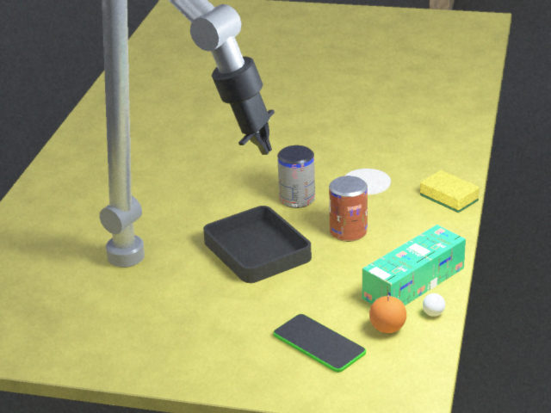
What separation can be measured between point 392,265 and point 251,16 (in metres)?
1.331

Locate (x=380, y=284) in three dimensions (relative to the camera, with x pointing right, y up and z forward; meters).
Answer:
(0.184, -0.137, 2.110)

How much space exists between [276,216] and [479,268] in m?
1.153

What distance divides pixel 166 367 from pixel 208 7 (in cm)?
61.1

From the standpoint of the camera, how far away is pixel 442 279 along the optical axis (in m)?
2.198

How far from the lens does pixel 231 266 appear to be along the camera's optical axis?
225.3cm

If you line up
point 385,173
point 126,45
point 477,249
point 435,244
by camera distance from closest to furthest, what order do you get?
point 126,45 → point 435,244 → point 385,173 → point 477,249

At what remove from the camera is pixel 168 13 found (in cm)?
332.0

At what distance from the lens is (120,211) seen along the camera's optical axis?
2.221 metres

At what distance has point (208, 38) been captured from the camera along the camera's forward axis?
1832mm

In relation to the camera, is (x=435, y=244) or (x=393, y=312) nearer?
(x=393, y=312)

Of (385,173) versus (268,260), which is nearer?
(268,260)

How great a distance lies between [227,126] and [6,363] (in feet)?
2.954

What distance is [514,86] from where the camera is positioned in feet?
14.065

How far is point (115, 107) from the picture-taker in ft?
6.874

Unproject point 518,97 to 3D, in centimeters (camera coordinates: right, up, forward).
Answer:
(85.5, 38.3, 421.2)

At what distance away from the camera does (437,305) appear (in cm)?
209.2
